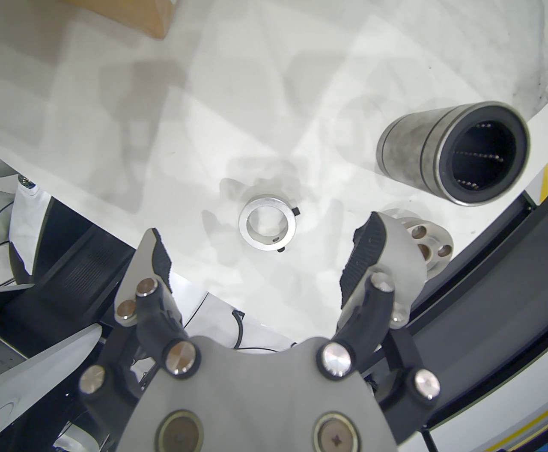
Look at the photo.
Distance between the steel linear bearing @ (410,150) and the spot at pixel (63,398) please
Answer: They're about 1.400 meters apart.
In this image, is the spot at pixel (175,78) over 0.2 meters away from the camera? Return a boolean.
Answer: false
I need the depth offset of the spot at pixel (63,398) relative to the spot at pixel (285,43), please.
Answer: It's 0.611 meters farther away.
Is the steel linear bearing @ (410,150) in front of the spot at pixel (402,212), as seen from the camera? Return a boolean.
Answer: true
Depth to the spot at pixel (480,203), please.
Answer: The depth is 0.098 meters.
Estimate the distance between the camera and the spot at pixel (322,126).
Answer: It's roughly 0.155 meters from the lens.
What's the range from the camera to the spot at pixel (376,241)?
Answer: Close to 0.089 meters.
